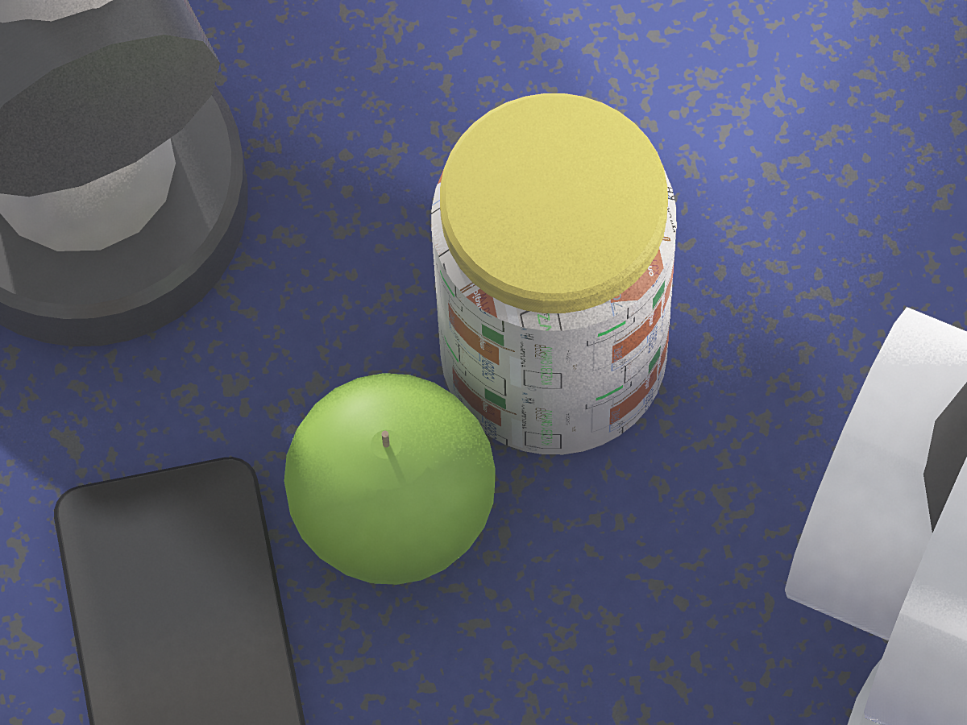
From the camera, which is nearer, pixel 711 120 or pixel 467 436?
pixel 467 436

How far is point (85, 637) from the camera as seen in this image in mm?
1423

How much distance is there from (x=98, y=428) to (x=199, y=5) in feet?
0.593

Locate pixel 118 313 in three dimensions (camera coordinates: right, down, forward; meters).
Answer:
(-0.136, -0.018, 1.447)

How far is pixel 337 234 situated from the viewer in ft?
4.892

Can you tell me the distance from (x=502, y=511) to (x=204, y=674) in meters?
0.127

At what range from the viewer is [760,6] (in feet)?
5.003

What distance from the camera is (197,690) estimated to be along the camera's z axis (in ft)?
4.642

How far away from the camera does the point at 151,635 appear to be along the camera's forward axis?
1.423 metres

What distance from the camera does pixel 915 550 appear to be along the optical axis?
1298 millimetres

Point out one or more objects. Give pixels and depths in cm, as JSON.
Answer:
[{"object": "jar", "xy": [554, 272], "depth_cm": 132.4}]

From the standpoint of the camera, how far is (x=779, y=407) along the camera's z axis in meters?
1.461

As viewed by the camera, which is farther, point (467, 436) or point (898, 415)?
point (467, 436)

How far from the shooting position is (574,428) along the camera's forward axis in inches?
56.14

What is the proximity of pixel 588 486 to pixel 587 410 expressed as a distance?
0.159 feet

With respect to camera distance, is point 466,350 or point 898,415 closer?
point 898,415

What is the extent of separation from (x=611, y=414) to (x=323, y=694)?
0.147m

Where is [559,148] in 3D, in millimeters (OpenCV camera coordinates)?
(26, -74, 1342)
